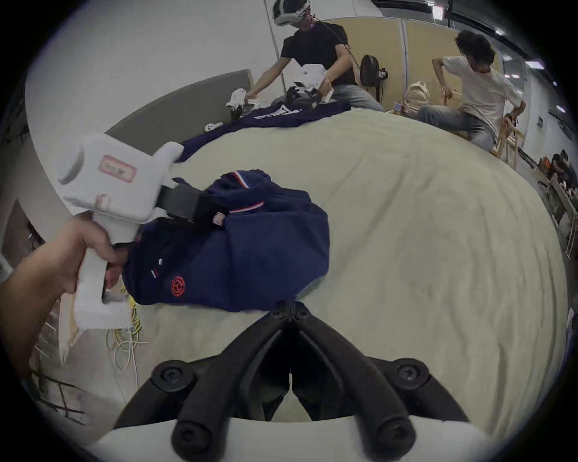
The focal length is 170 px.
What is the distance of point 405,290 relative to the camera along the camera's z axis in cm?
15.8

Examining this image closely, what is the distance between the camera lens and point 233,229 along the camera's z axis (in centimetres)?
20.0

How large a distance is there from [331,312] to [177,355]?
0.198 m

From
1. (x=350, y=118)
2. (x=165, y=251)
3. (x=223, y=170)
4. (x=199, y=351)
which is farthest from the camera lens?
(x=350, y=118)

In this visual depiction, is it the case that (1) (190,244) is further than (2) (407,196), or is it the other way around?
(2) (407,196)

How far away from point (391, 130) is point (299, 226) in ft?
1.831

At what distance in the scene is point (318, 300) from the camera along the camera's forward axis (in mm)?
176

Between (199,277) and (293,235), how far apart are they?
5.09 inches

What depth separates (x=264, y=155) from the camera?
443 millimetres

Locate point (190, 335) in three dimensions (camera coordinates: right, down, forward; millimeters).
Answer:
(-122, 129, 165)

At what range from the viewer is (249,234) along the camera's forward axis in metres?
0.197

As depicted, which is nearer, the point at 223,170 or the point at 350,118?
the point at 223,170

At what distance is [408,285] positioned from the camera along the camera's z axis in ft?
0.529

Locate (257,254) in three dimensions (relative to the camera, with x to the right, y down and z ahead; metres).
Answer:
(-0.035, 0.026, 0.187)

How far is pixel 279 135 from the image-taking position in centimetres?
55.0

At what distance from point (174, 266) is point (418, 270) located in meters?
0.317

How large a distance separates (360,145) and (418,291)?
1.279 feet

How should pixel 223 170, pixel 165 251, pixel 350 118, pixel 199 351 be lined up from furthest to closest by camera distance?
pixel 350 118, pixel 223 170, pixel 165 251, pixel 199 351

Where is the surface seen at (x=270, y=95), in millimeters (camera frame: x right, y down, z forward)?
(-166, -1240, 1237)

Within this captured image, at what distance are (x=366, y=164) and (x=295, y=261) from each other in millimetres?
282

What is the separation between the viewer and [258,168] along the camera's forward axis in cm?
39.7

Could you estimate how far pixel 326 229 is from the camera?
0.210m
